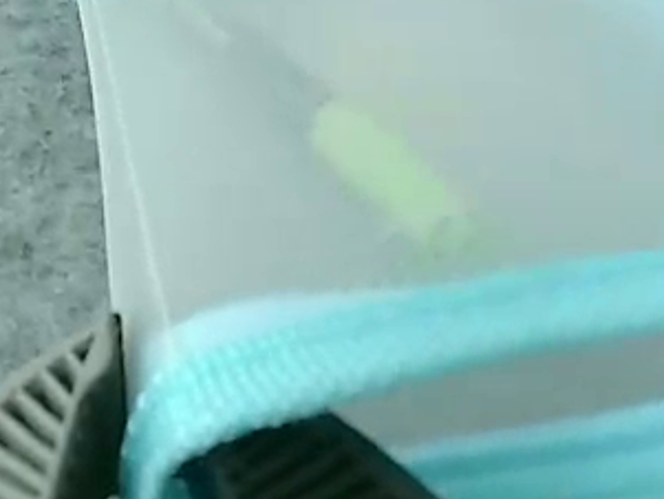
Q: Is the point at (14, 314) less than 40 cm away from where the picture was taken? Return JSON.
A: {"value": true}
Q: Depth-wise, how much farther is the point at (623, 177) than the point at (259, 480) in centimeters? Return JSON.
A: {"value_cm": 11.0}
Q: Is the point at (14, 62) at a shallower depth than the point at (440, 184)? Return JSON.
A: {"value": false}
Q: At what distance from the camera does the point at (559, 199) appear in centimeters? Return JSON.
A: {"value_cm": 20.4}
Q: Distance between the point at (440, 184) and the point at (3, 76) please
I need it in centimeters. Return JSON.
A: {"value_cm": 11.5}
Q: How far is the point at (3, 76) from me, looking through this camera in centimeters? Return JSON.
A: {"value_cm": 24.2}
Q: From the point at (14, 314), how far is the point at (14, 62) in centimeters? Return JSON.
A: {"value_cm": 7.3}
